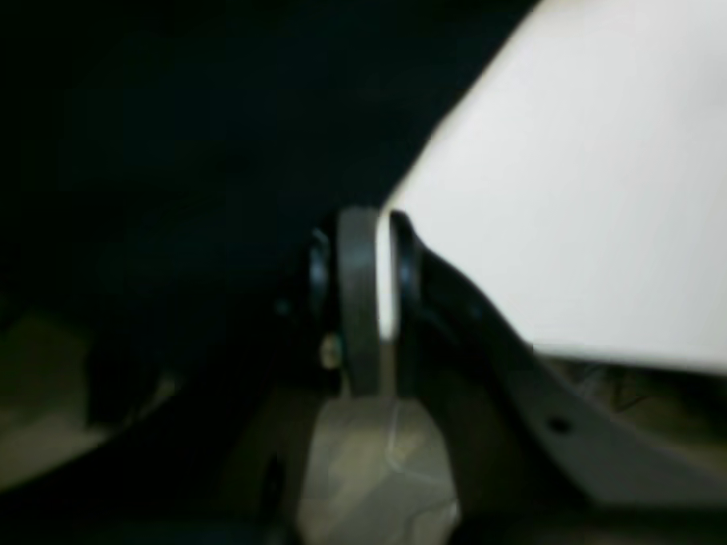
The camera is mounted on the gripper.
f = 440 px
distance from the surface at <42, 84> to the dark fabric at pixel <147, 147>: 0.028 metres
the surface at <692, 62> observed depth: 0.146 metres
range the surface at <576, 12> to the surface at <692, 62>: 0.049 metres
camera range to the surface at <576, 12>: 0.135 metres
the dark fabric at pixel <147, 147> depth (from camera): 0.123 metres
the surface at <678, 101> distance from viewpoint: 0.150 metres
